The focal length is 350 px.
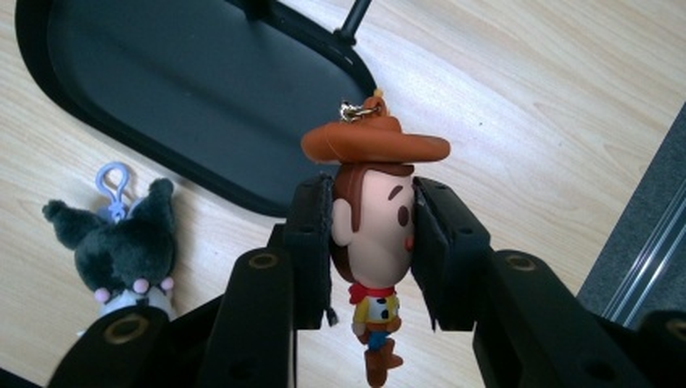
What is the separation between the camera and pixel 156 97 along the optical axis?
29.6cm

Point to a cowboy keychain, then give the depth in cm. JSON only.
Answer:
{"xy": [374, 219], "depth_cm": 9.1}

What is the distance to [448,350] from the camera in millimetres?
319

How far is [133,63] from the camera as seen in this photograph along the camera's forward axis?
0.966 ft

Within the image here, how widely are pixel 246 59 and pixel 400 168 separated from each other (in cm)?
24.9

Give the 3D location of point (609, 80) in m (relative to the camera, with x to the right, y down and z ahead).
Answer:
(0.237, -0.101, 0.310)

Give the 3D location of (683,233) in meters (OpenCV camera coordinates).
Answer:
(0.951, 0.111, 0.976)

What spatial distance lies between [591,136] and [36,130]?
0.484 meters

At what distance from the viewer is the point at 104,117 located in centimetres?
29.7

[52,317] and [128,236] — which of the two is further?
[52,317]

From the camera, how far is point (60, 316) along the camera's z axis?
1.007 ft

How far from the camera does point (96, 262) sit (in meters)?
0.259

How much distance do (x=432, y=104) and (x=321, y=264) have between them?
0.261m

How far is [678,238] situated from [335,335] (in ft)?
3.774

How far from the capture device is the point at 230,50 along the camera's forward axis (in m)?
0.296

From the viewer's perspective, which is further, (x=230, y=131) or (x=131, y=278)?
(x=230, y=131)

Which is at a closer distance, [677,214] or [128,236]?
[128,236]

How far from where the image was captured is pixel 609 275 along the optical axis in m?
0.971
